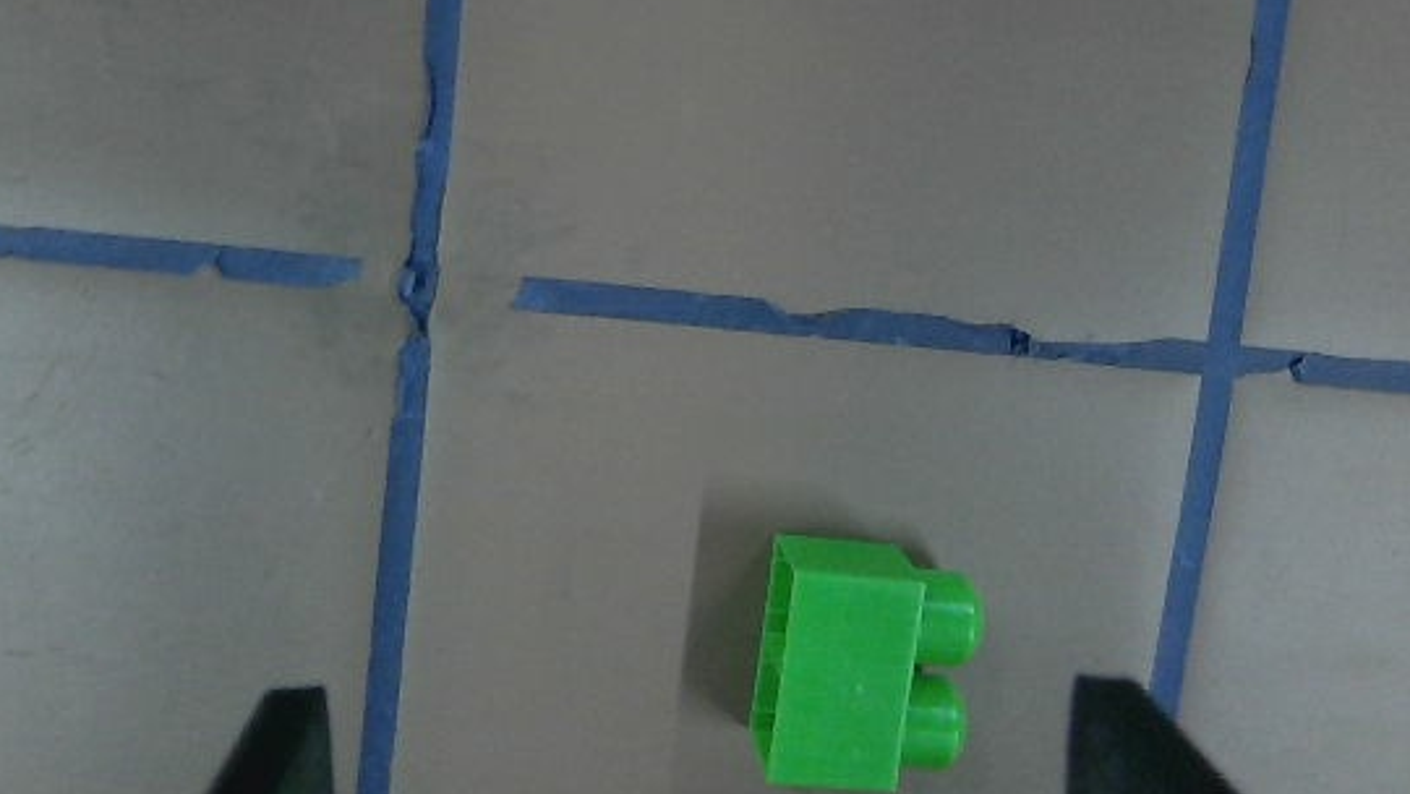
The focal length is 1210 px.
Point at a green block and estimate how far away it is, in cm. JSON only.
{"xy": [844, 714], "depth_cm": 33.9}
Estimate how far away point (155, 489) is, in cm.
36.1
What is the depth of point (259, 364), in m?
0.357
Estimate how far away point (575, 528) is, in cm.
36.5
